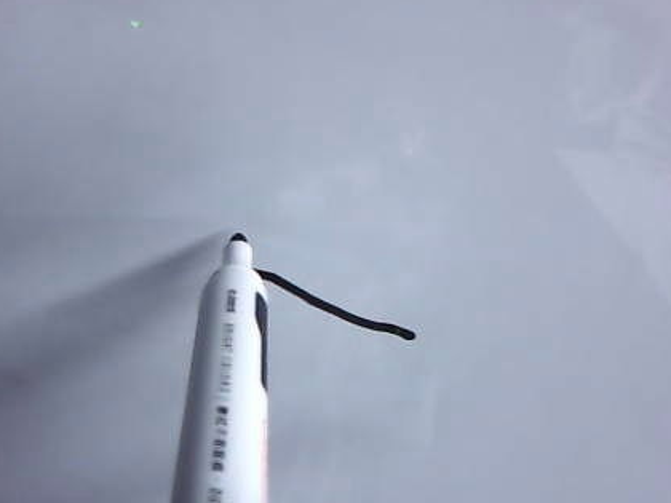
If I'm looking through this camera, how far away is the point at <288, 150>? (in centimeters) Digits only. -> 18.8
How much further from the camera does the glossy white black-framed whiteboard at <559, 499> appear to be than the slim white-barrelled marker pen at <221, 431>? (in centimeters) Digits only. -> 10.2
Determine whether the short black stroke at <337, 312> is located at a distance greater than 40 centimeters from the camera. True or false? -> False
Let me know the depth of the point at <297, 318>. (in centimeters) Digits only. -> 20.4
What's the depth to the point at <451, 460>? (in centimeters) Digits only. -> 21.8
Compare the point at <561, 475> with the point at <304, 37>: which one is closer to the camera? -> point at <304, 37>
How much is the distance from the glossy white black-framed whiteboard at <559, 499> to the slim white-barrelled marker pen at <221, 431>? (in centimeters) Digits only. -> 13.9
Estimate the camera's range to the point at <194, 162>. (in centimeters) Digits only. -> 19.0
